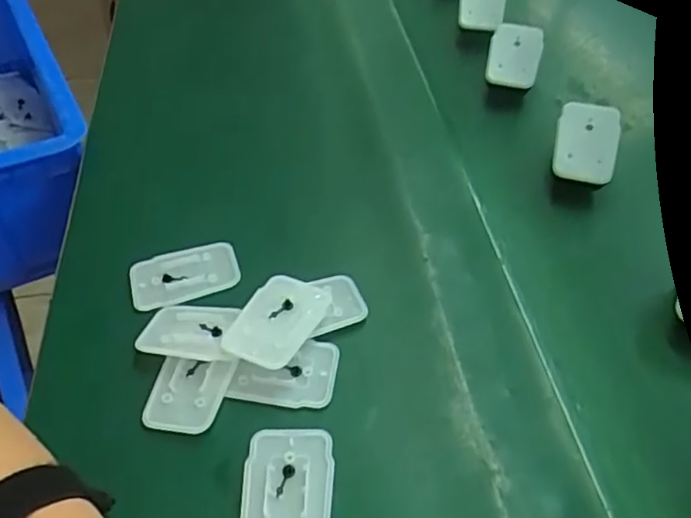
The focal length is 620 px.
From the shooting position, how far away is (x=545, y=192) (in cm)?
45.6

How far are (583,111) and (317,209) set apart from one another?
2.414 feet

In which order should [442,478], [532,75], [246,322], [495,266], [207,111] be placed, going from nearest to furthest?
[442,478] < [246,322] < [495,266] < [532,75] < [207,111]

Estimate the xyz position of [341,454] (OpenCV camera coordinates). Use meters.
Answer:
(-0.002, 0.103, 0.326)

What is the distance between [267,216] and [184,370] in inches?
32.00

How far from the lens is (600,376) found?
1.183 feet

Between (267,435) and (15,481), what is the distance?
0.400 feet

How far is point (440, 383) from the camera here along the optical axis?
0.346 m

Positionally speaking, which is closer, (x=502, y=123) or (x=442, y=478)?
(x=442, y=478)

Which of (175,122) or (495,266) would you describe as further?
(175,122)

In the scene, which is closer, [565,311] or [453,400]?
[453,400]

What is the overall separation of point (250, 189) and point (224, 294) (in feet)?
2.389

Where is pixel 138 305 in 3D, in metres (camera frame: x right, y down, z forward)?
(-0.133, 0.030, 0.397)

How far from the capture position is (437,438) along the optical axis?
1.064ft

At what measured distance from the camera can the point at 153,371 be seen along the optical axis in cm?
36.1

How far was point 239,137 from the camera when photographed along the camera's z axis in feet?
3.200

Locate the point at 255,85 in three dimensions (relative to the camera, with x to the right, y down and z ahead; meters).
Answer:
(-0.121, -0.233, 0.832)

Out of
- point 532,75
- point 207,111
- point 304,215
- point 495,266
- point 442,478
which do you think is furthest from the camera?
point 304,215

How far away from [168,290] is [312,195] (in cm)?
74.7

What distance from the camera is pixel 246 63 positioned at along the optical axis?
78.4 centimetres

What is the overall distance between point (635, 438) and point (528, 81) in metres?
0.296

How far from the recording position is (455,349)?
35.7cm

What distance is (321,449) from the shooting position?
326mm
